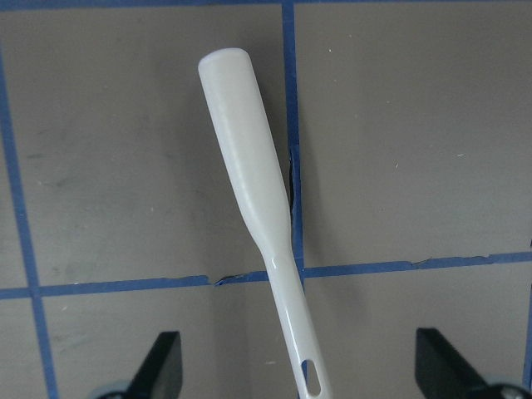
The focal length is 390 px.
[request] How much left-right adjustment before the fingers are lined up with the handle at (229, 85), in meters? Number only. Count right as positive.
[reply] -0.040
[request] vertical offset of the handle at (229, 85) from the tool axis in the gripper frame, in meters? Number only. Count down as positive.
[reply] -0.128
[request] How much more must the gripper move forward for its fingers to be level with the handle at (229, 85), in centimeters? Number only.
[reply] 12.9
